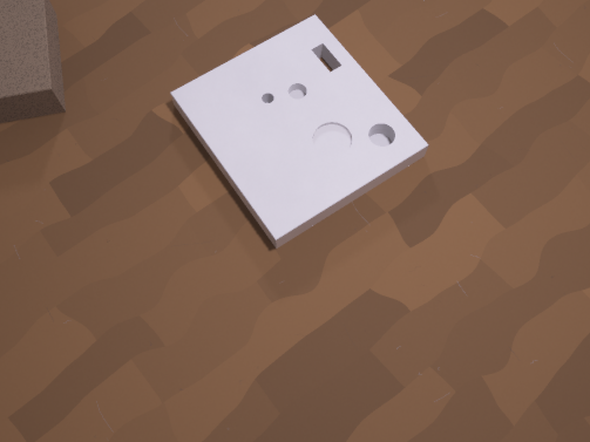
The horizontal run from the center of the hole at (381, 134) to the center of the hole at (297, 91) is 79 millimetres.
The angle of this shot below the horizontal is 66°.
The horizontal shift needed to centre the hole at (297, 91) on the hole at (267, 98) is 25 millimetres.
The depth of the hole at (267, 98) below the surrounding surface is 13 millimetres.
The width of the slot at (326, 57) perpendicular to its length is 12 millimetres.
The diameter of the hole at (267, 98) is 10 millimetres.
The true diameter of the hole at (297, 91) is 15 millimetres.
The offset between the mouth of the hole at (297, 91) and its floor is 9 millimetres.
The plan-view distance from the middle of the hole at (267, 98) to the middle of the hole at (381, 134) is 98 millimetres.
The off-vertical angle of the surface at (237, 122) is 90°.
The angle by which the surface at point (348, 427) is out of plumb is 90°.
